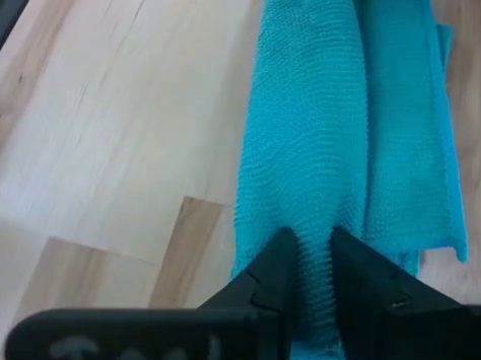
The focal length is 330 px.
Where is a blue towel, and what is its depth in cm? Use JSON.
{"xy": [349, 166], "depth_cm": 9.8}
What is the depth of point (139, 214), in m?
0.101
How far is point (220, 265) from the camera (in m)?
0.099
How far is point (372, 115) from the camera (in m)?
0.109
